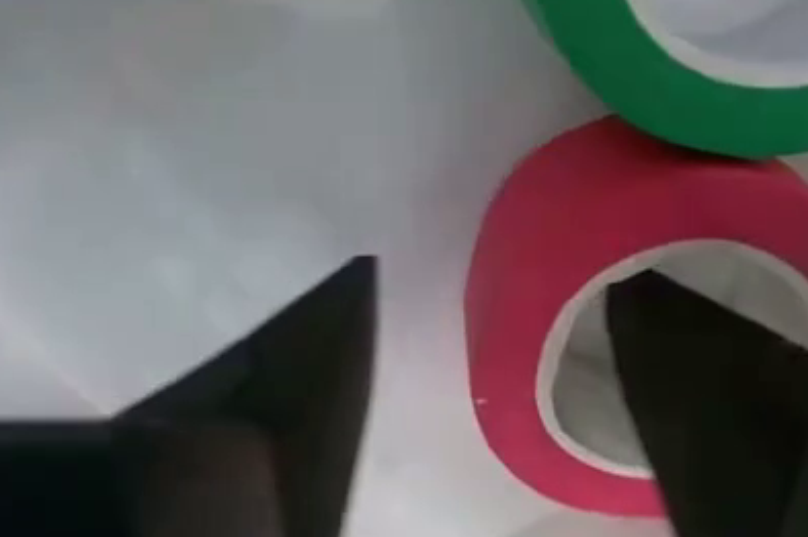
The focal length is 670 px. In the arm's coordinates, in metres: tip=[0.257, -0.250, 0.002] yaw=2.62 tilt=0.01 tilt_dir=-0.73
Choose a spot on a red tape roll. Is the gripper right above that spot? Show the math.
Red tape roll: at (614, 203)
Going straight down, the gripper lands at: (500, 286)
Offset right in the picture ≈ 0.013 m
Offset up in the picture ≈ 0.021 m
Picture right, in the arm's axes = (cos(yaw), sin(yaw)) = (cos(2.62), sin(2.62)) = (-0.867, 0.498)
Picture up, in the arm's axes = (-sin(yaw), cos(yaw)) = (-0.498, -0.867)
Move = offset right × picture right + offset up × picture up = 0.013 × (-0.867, 0.498) + 0.021 × (-0.498, -0.867) = (-0.022, -0.012) m
Target = tip + move = (0.257, -0.250) + (-0.022, -0.012) = (0.235, -0.262) m
Length of the move = √((-0.022)² + (-0.012)²) = 0.025 m
Lined up (within 0.02 m)? 0.025 ≥ 0.02, so no
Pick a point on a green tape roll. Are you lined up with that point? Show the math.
Green tape roll: at (778, 64)
Going straight down, the gripper lands at: (500, 286)
Offset right in the picture ≈ 0.033 m
Offset up in the picture ≈ 0.040 m
Picture right, in the arm's axes = (cos(yaw), sin(yaw)) = (cos(2.62), sin(2.62)) = (-0.867, 0.498)
Picture up, in the arm's axes = (-sin(yaw), cos(yaw)) = (-0.498, -0.867)
Move = offset right × picture right + offset up × picture up = 0.033 × (-0.867, 0.498) + 0.040 × (-0.498, -0.867) = (-0.049, -0.018) m
Target = tip + move = (0.257, -0.250) + (-0.049, -0.018) = (0.208, -0.268) m
Length of the move = √((-0.049)² + (-0.018)²) = 0.052 m
Lined up (within 0.02 m)? 0.052 ≥ 0.02, so no
